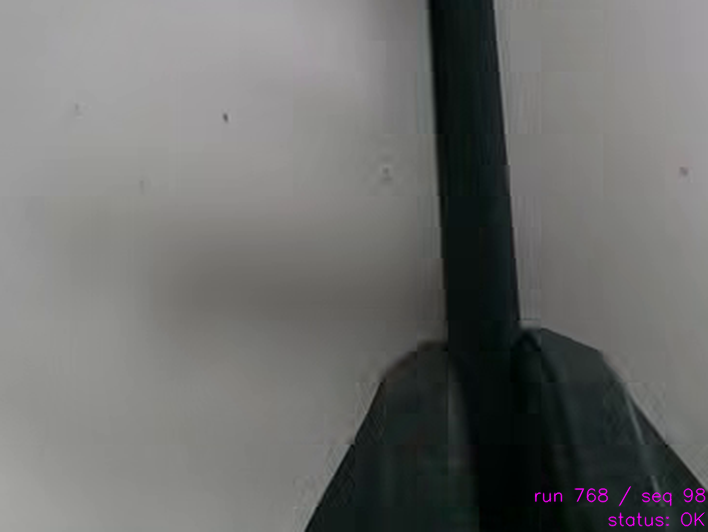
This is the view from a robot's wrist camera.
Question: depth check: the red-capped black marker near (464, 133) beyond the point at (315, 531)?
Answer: Yes.

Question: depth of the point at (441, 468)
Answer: 66 millimeters.

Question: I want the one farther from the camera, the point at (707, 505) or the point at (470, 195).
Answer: The point at (470, 195).

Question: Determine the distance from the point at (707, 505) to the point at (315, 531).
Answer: 34 millimeters.

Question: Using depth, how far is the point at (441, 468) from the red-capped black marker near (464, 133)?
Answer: 47 millimeters.

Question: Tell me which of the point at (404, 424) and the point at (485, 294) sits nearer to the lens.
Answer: The point at (404, 424).

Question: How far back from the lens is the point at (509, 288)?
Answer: 94 millimeters.

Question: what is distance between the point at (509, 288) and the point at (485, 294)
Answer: 4 millimeters.

